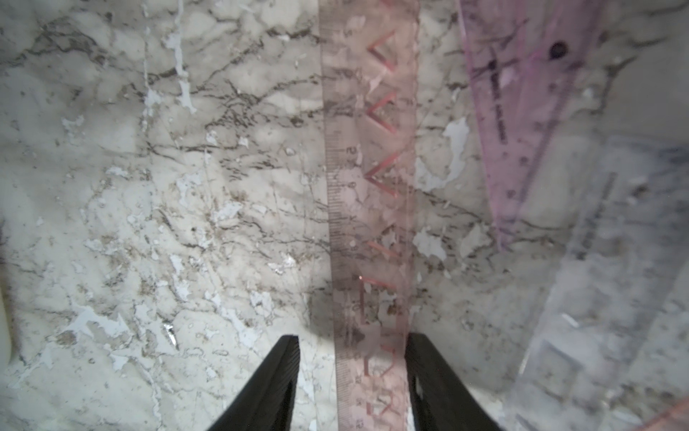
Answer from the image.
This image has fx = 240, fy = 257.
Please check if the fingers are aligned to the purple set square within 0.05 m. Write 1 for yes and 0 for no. 0
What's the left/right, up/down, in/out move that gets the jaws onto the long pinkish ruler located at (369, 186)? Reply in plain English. Approximately 0.008 m to the right, 0.057 m up and 0.021 m forward.
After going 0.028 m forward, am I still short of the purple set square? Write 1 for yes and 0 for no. 0
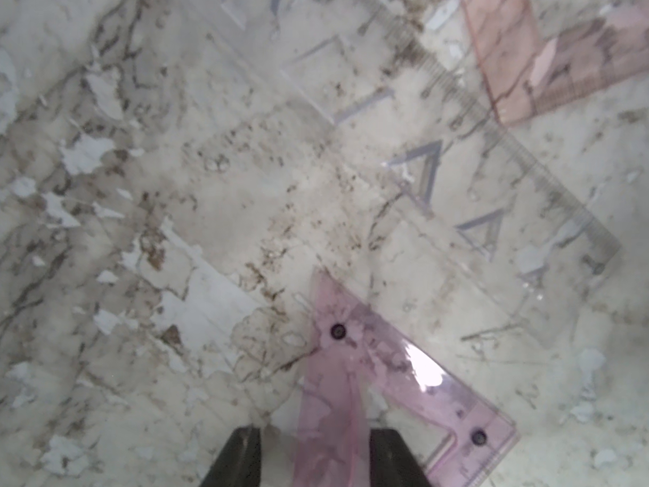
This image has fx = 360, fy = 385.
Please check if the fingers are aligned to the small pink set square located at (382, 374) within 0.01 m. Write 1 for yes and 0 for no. 0
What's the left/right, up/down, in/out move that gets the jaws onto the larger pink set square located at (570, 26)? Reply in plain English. Approximately 0.062 m to the right, 0.092 m up and 0.036 m forward.
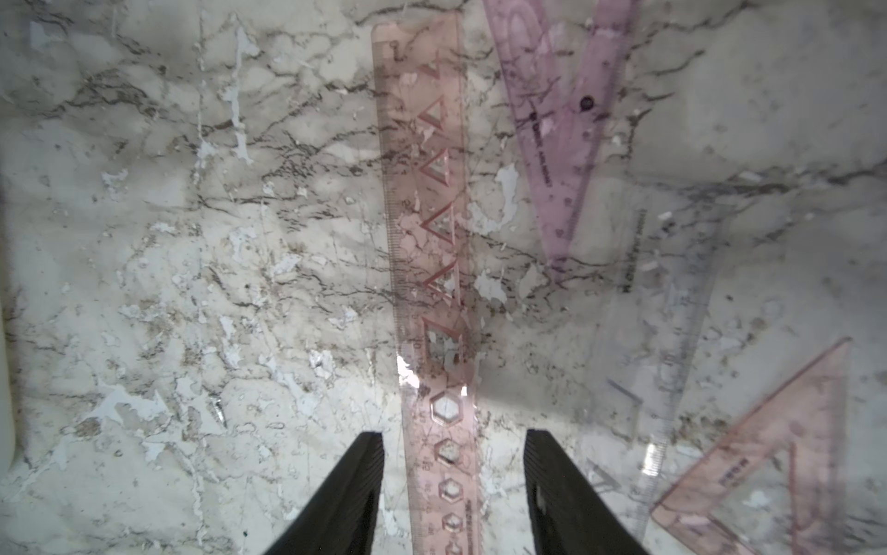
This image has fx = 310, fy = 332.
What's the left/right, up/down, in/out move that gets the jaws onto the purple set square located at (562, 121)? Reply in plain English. Approximately 0.037 m to the right, 0.084 m up and 0.050 m forward.
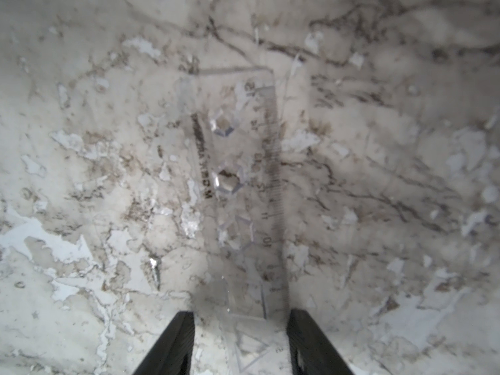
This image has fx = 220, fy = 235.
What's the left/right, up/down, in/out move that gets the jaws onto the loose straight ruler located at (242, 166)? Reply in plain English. Approximately 0.002 m to the right, 0.062 m up and 0.014 m forward.
